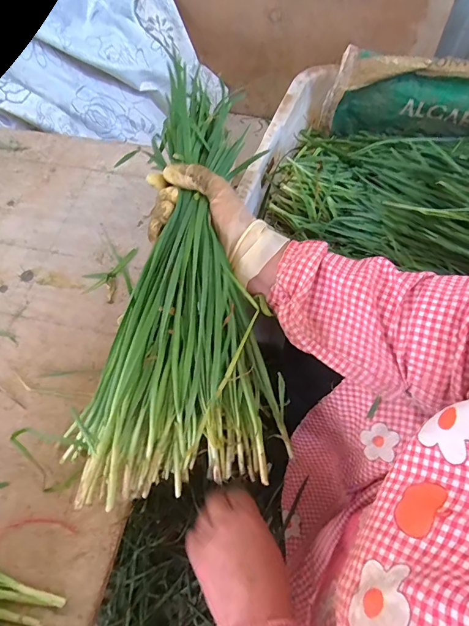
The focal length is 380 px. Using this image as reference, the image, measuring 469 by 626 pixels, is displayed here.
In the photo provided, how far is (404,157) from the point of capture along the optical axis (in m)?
0.627

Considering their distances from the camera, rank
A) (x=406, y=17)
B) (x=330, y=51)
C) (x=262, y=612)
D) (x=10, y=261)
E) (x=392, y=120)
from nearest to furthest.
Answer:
(x=262, y=612)
(x=10, y=261)
(x=392, y=120)
(x=406, y=17)
(x=330, y=51)

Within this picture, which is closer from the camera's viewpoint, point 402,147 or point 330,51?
point 402,147

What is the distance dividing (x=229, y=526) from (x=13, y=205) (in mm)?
504

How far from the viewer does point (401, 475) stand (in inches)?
9.51

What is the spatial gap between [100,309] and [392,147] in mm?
530

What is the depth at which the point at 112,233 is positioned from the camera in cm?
51.5

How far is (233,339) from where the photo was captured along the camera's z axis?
0.335 meters

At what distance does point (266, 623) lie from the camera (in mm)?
281

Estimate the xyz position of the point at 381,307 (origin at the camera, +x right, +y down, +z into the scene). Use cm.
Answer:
(11.9, -0.5, 31.1)

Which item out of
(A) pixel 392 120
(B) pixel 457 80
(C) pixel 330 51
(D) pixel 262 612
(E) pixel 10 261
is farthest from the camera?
(C) pixel 330 51

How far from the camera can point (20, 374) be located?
43.4 cm

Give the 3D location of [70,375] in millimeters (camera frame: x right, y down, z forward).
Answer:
(-184, 70, 430)

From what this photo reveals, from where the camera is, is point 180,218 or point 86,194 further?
point 86,194

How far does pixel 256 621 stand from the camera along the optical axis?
28.2cm

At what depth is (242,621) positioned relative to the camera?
285 mm

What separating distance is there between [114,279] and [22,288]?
117 mm

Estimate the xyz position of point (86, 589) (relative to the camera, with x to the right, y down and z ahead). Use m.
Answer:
(-0.133, 0.248, 0.343)

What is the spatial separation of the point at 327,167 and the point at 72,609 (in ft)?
2.019

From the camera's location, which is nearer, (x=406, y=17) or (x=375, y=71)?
(x=375, y=71)

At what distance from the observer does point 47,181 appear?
55.9 centimetres

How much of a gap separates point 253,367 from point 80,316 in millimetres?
236

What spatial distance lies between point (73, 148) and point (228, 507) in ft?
1.777
